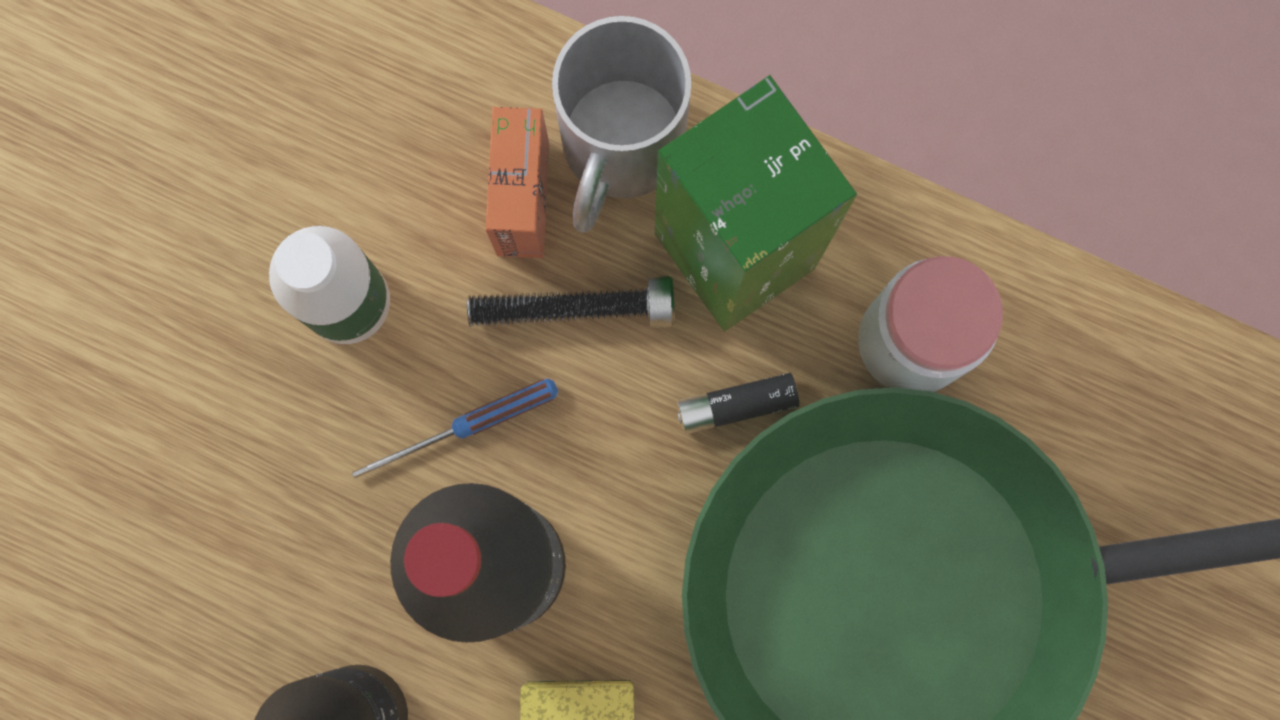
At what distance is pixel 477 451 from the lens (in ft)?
3.226

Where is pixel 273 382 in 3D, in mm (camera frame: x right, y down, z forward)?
(-220, 13, 989)

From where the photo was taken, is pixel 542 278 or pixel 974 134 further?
pixel 974 134

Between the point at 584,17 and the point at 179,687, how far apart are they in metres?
1.006

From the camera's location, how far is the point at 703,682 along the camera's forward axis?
92.1 centimetres

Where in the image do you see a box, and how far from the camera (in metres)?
(748, 202), 0.800 metres

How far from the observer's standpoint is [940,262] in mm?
885

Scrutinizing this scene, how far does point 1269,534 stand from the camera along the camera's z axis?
3.005 ft

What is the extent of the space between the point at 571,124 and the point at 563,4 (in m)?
0.919

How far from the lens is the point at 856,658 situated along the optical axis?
37.92 inches

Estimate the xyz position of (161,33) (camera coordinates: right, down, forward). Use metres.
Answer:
(-0.295, -0.201, 1.017)

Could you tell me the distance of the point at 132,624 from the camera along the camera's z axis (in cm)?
97.0

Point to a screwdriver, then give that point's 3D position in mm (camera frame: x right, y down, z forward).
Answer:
(480, 419), at (-94, 35, 973)

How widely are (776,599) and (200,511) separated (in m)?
0.345

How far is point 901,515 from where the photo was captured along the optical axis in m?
0.974

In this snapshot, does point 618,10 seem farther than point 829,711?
Yes

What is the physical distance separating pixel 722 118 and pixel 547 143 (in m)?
0.207

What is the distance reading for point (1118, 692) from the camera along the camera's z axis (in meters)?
0.965

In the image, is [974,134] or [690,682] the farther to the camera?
[974,134]
